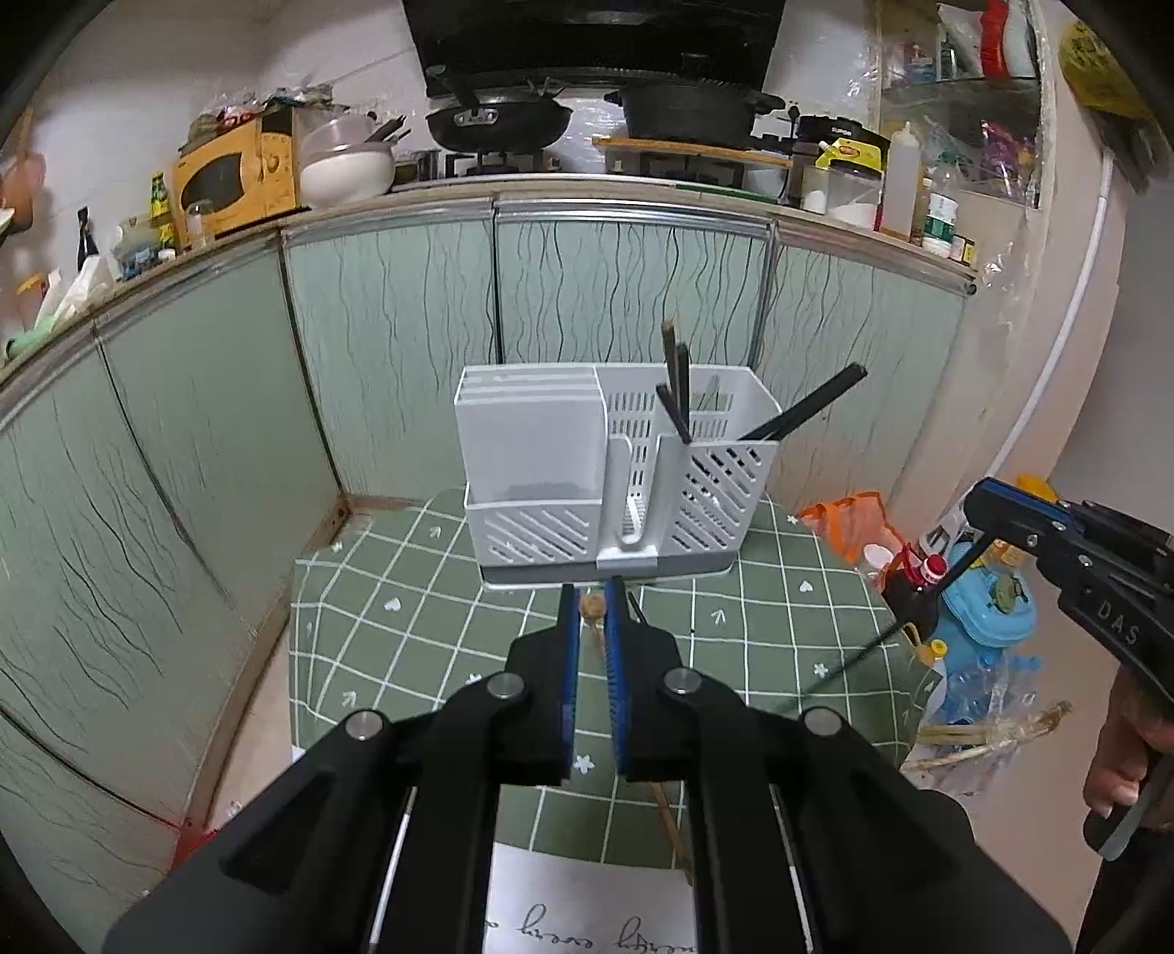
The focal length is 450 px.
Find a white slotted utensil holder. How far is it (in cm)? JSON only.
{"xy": [585, 481], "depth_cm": 34.2}
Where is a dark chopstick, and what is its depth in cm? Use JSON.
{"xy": [805, 409], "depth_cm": 28.7}
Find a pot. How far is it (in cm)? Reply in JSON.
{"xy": [519, 120], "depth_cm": 66.9}
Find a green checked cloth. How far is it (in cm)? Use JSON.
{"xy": [397, 624], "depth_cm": 36.5}
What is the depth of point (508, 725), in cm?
6.8
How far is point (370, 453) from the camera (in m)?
0.96
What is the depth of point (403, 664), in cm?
33.6
